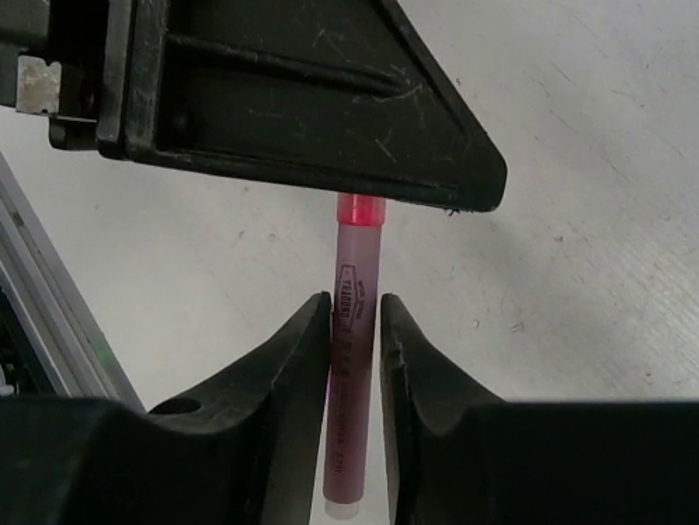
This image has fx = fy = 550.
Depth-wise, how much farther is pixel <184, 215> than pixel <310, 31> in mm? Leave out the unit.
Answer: 234
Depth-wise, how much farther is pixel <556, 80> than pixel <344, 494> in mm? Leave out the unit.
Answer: 111
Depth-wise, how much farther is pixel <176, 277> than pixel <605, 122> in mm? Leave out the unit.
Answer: 98
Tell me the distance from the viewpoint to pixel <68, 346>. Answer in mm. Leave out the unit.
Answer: 384
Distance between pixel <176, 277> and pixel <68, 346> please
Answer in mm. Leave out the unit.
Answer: 107
